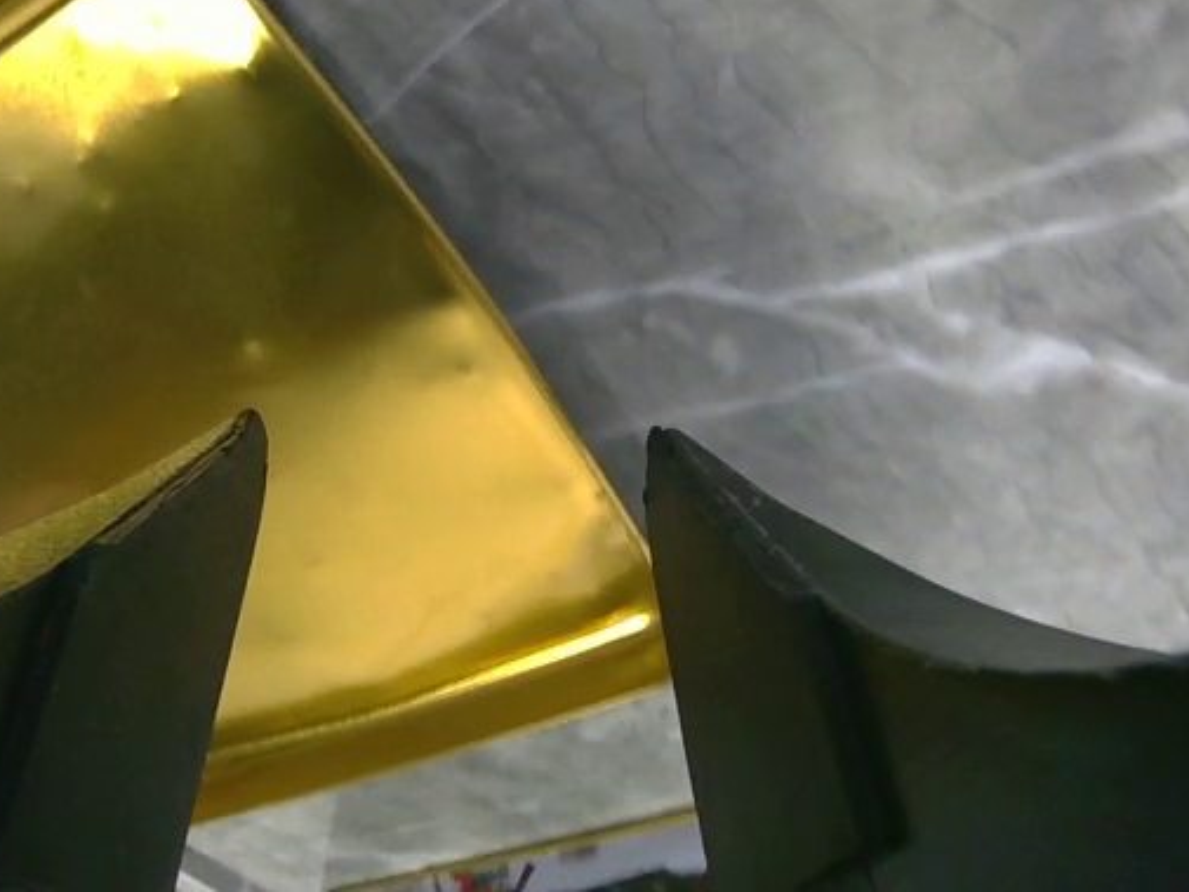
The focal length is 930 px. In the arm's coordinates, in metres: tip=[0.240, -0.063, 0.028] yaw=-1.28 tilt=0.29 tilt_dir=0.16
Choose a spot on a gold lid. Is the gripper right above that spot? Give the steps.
Gold lid: at (93, 304)
Spot straight below the gripper: (452, 371)
Gap right in the picture ≈ -0.062 m
Gap up in the picture ≈ 0.012 m
Picture right, in the arm's axes = (cos(yaw), sin(yaw)) = (cos(-1.28), sin(-1.28)) = (0.287, -0.958)
Picture up, in the arm's axes = (-sin(yaw), cos(yaw)) = (0.958, 0.287)
Move = gap right · picture right + gap up · picture up = -0.062 · (0.287, -0.958) + 0.012 · (0.958, 0.287) = (-0.006, 0.063) m
New position = tip + move = (0.240, -0.063) + (-0.006, 0.063) = (0.234, 0.000) m
Distance to move = √((-0.006)² + 0.063²) = 0.063 m
Lined up (within 0.02 m)? 0.063 ≥ 0.02, so no
